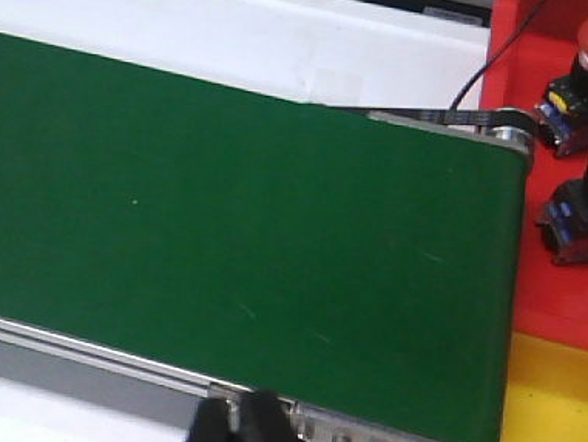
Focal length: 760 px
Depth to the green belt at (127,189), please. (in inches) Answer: ~13.3 in.
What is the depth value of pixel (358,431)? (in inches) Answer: ~11.2 in.
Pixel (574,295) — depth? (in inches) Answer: ~16.0 in.
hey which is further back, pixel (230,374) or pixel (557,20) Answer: Pixel (557,20).
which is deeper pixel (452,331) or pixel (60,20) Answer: Pixel (60,20).
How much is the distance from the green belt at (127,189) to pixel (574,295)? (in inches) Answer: ~9.3 in.
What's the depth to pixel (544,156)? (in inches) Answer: ~18.1 in.
